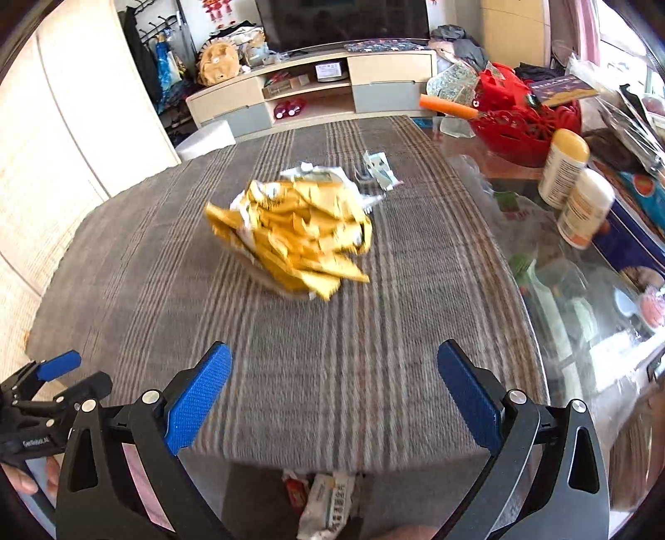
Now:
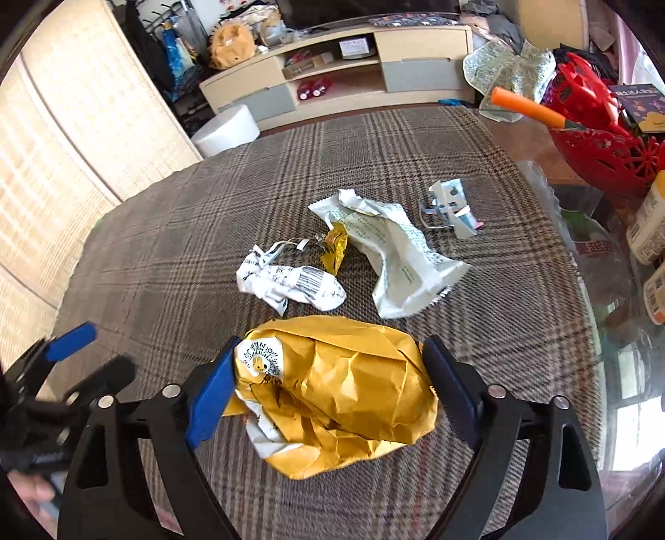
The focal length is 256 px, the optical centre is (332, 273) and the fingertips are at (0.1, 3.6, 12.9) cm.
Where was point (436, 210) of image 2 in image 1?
[369, 176]
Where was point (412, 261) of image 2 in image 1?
[342, 194]
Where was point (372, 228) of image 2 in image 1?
[321, 181]
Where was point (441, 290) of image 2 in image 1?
[364, 210]
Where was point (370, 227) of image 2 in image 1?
[320, 180]
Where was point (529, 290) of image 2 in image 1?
[437, 216]
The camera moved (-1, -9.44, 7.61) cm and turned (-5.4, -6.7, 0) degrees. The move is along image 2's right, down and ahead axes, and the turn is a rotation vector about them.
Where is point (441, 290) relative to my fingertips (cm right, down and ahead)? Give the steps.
Same point in image 1: (364, 210)
Lens distortion: small
Corrected for the turn = (364, 210) rotated by (5.4, 6.7, 0) degrees = (396, 182)
Shift in y = 182 - 290 = -108 px
Pixels from centre = 182 - 273 = -91 px
Depth = (focal length · move down - pixels from centre · move ahead) / shift = (256 · (-9.44) - (-91) · 7.61) / (-108) = (-2416.64 - (-692.51)) / (-108) = -1724.13 / (-108) = 16.0 cm
Right of the camera ≈ 7.3 cm
Down from the camera ≈ 1.2 cm
From the fingertips = (right, down, depth) - fingertips = (7.3, 1.2, 16.0) - (0.1, 3.6, 12.9) = (7.2, -2.4, 3.1) cm
If I closed now, would that point be between the fingertips? no
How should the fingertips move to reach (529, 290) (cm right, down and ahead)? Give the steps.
Same point in image 1: (437, 216)
Lens distortion: too large to triangulate
Depth ≈ 14.8 cm
Right of the camera ≈ 14.7 cm
Down from the camera ≈ 1.3 cm
From the fingertips = (right, down, depth) - fingertips = (14.7, 1.3, 14.8) - (0.1, 3.6, 12.9) = (14.6, -2.3, 1.9) cm
If I closed now, would that point be between the fingertips? no
